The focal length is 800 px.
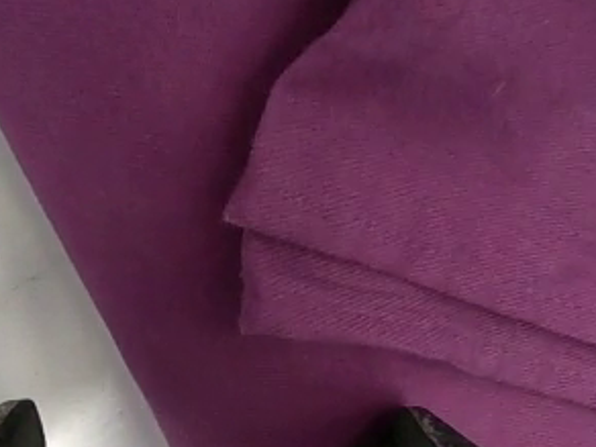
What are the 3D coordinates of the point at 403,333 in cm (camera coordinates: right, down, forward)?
(1.7, 1.8, 13.3)

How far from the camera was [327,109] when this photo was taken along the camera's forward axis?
12.3cm

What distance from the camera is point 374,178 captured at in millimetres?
126

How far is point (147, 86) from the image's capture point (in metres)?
0.12

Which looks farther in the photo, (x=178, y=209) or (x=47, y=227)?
(x=47, y=227)

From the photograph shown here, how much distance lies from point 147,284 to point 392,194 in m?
0.04

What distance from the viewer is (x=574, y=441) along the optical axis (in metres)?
0.16

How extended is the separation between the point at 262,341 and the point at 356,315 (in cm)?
1.6

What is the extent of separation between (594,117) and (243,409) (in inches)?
3.03

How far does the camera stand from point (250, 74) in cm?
12.0

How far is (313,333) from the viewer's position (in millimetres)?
129

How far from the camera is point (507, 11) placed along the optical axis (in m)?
0.13

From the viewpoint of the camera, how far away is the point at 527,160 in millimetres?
138

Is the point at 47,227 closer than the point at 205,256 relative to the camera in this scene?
No

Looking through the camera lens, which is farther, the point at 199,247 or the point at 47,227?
the point at 47,227

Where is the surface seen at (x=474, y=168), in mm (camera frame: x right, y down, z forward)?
(28, -8, 134)

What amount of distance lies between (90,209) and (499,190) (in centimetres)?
6.6

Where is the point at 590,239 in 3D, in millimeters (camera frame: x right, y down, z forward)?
(52, 3, 146)

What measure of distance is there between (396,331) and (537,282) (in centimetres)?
2.7

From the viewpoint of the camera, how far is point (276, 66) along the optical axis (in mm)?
121

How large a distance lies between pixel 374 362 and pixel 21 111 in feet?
0.23
